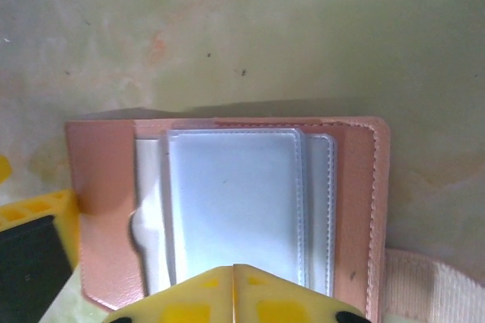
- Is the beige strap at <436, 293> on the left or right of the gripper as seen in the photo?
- Hmm, right.
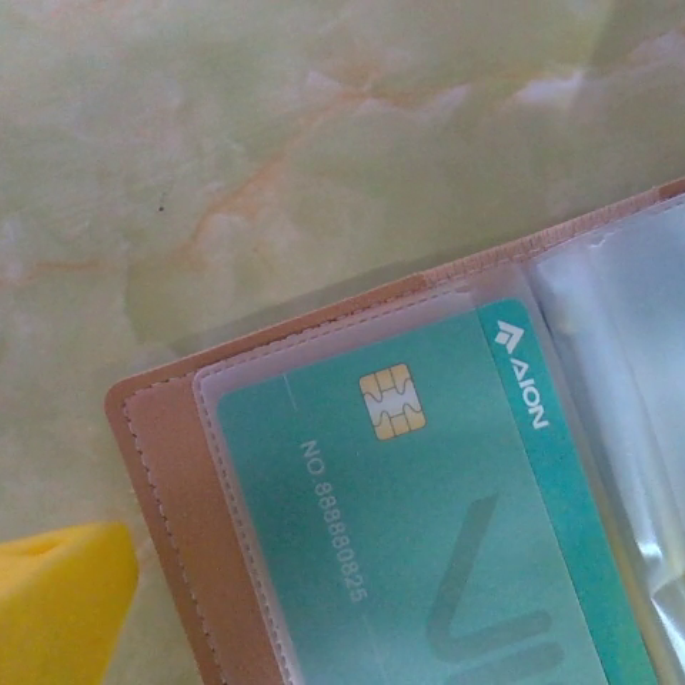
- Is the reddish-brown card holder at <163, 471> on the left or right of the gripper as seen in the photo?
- Hmm, left.
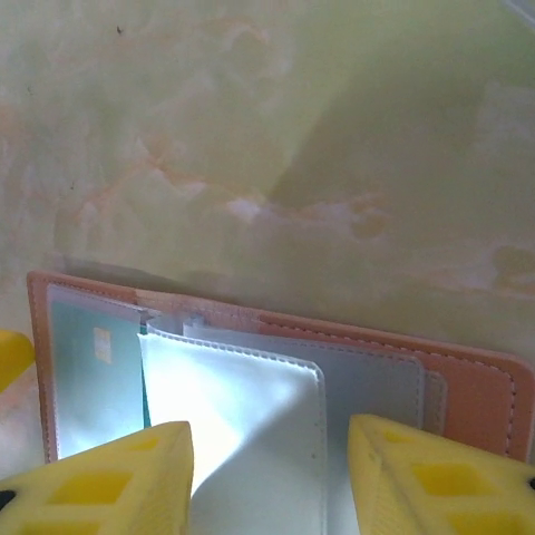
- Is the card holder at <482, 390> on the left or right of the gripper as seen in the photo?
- Hmm, right.
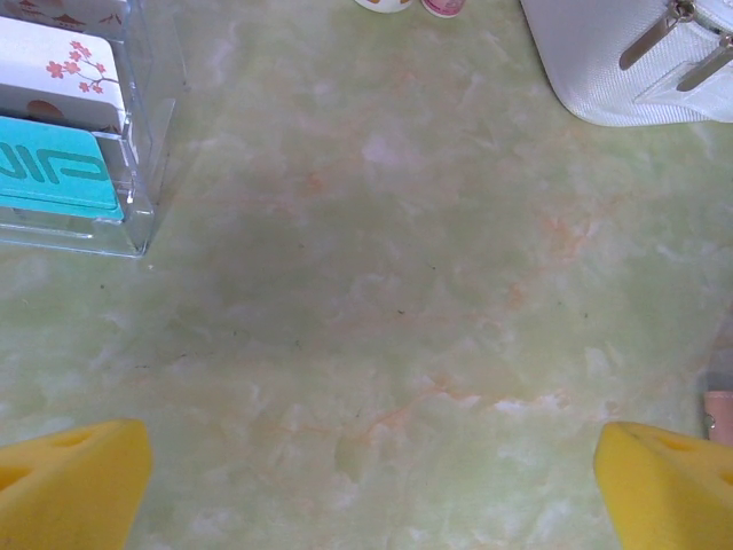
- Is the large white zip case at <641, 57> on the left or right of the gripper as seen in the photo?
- Hmm, right.
